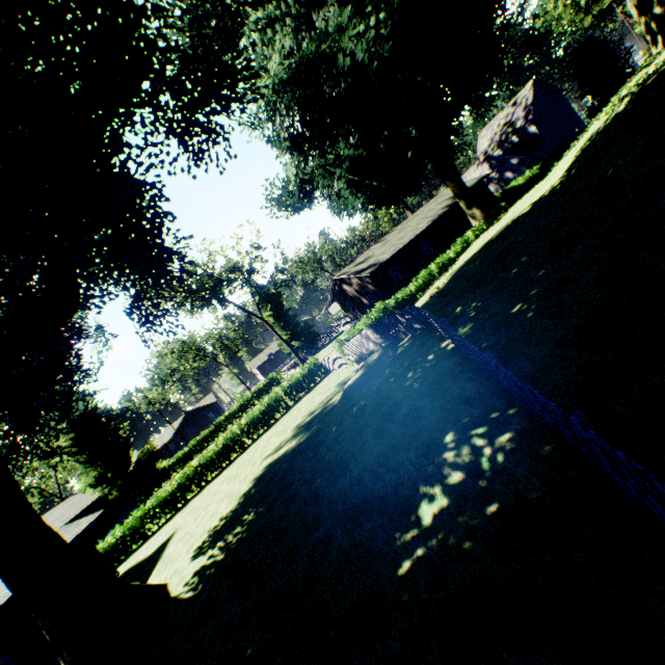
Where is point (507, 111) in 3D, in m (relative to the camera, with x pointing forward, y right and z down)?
(53.62, 28.24, -35.61)

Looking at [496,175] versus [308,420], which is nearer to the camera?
[308,420]

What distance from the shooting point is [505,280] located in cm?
1086

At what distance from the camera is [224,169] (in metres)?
14.7

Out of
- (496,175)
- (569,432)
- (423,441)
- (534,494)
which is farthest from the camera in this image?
(496,175)

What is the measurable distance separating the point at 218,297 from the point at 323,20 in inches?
1068

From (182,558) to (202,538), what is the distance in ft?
3.35

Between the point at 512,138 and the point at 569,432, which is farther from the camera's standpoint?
the point at 512,138

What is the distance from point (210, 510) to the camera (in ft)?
59.1

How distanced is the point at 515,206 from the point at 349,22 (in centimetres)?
1533

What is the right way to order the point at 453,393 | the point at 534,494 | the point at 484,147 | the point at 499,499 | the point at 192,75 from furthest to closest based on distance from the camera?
1. the point at 484,147
2. the point at 192,75
3. the point at 453,393
4. the point at 499,499
5. the point at 534,494

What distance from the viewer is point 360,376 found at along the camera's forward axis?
58.6 feet

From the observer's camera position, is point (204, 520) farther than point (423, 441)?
Yes

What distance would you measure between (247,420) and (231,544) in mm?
15041

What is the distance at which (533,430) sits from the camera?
5.91m

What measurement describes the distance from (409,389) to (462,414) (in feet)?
9.43

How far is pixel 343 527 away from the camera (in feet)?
26.8

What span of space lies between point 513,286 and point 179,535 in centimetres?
2032

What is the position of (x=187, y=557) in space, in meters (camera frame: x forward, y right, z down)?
(14.23, -6.20, 9.63)

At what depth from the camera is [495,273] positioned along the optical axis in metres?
11.9

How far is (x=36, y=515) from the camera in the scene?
10945mm

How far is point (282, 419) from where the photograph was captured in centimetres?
2608

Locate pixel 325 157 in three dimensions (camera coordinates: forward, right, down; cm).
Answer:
(2609, -53, -1374)
